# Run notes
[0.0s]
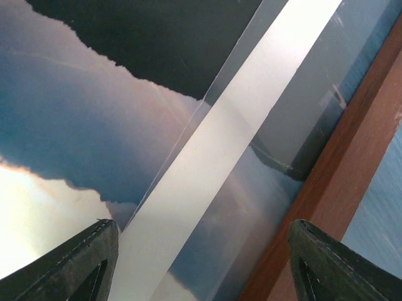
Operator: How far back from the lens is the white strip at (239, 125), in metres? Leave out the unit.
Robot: 0.116
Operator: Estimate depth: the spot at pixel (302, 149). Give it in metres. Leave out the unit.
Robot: 0.127
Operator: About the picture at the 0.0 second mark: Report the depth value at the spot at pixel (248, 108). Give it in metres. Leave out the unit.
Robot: 0.118
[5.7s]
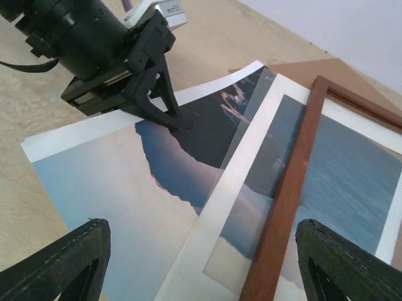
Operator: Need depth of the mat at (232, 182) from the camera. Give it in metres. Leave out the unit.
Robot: 0.266
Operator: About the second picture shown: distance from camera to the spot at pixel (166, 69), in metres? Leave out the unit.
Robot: 0.230
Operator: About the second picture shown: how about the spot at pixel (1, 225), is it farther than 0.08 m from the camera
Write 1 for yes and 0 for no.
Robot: 1
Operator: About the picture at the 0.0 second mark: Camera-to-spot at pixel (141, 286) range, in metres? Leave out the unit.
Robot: 0.100
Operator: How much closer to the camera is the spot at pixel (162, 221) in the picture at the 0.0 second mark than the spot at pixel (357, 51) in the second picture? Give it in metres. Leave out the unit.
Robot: 0.410
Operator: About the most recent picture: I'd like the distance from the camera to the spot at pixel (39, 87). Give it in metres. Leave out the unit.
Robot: 0.282
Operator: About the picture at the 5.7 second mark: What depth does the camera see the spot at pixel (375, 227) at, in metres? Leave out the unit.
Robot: 0.274
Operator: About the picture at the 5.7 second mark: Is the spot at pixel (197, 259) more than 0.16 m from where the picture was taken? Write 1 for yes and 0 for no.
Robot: 1
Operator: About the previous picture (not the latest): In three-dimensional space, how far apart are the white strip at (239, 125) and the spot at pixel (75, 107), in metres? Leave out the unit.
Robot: 0.070
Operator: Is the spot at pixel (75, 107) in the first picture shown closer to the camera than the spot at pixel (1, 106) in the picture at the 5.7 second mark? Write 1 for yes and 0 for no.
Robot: 1
